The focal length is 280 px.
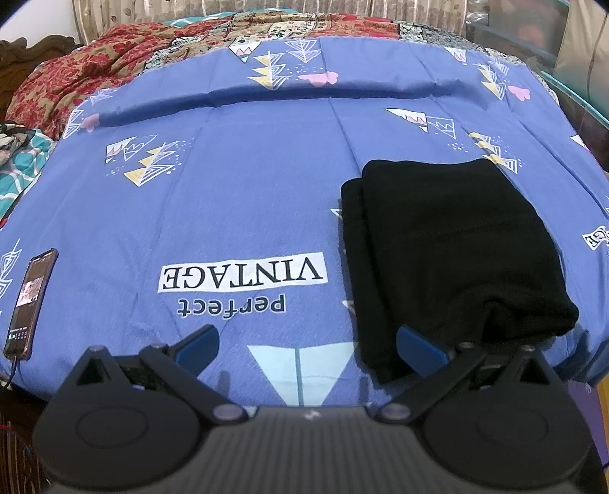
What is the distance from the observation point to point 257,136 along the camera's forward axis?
0.431 meters

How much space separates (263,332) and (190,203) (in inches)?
7.81

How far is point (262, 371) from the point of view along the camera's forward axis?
20.2 cm

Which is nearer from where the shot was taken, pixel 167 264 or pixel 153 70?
pixel 167 264

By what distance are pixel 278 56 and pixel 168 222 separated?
48.6cm

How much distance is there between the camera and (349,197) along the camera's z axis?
0.285 m

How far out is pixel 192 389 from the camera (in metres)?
0.066

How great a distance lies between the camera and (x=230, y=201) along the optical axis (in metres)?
0.330

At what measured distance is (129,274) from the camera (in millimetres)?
257

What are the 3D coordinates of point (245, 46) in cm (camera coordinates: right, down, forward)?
(-16.2, -52.6, 53.1)

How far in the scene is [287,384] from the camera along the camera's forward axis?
19.8 cm

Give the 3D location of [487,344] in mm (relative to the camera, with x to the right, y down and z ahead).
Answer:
(124, 59, 166)

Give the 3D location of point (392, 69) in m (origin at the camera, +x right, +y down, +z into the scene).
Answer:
(0.187, -0.446, 0.530)

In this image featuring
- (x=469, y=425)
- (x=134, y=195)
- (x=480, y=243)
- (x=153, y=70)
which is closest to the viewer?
(x=469, y=425)

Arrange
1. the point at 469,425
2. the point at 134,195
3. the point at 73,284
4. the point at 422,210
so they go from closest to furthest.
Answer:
the point at 469,425 < the point at 422,210 < the point at 73,284 < the point at 134,195

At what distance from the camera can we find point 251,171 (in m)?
0.368

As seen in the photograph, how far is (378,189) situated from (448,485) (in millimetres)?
235

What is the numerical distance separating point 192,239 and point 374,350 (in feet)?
0.722

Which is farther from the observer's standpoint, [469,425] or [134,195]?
[134,195]

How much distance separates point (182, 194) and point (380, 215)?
25.4cm

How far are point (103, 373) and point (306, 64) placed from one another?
659 millimetres

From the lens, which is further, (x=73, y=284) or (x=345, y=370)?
(x=73, y=284)

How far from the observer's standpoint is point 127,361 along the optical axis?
0.080 m
